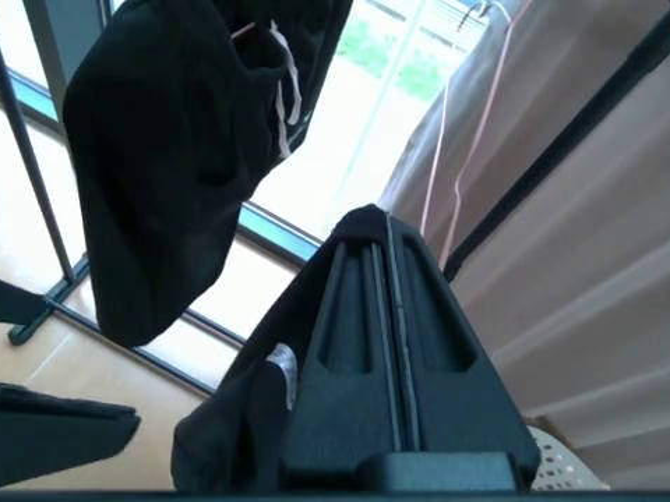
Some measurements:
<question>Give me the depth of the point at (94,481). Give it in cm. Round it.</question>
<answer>Close to 99 cm.</answer>
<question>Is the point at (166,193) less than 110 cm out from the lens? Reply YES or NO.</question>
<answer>YES</answer>
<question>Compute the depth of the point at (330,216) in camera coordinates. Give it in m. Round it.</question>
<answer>The point at (330,216) sits about 1.40 m away.</answer>
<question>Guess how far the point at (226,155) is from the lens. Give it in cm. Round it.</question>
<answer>Roughly 48 cm from the viewpoint.</answer>
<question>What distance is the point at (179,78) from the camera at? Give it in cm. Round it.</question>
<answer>Roughly 38 cm from the viewpoint.</answer>
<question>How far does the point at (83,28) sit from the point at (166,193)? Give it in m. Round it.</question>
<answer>Around 0.92 m.</answer>
